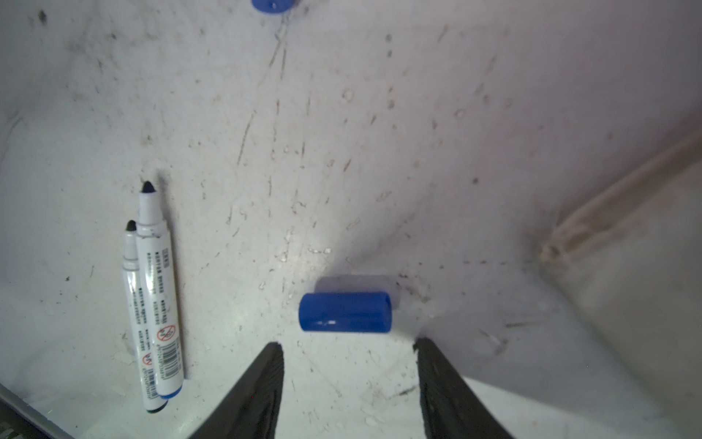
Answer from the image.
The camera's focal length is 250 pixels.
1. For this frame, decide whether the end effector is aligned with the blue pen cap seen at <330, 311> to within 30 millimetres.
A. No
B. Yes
B
